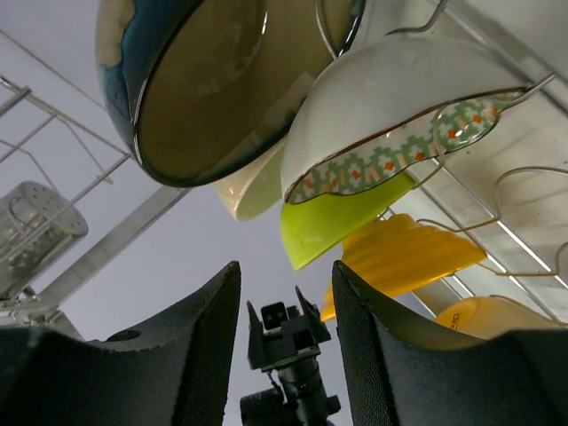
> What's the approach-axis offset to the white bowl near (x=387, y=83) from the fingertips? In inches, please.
1.2 in
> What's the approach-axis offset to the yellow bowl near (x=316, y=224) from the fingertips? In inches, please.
2.3 in
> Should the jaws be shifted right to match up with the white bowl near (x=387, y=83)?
yes
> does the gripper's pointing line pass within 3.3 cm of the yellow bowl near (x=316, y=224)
no
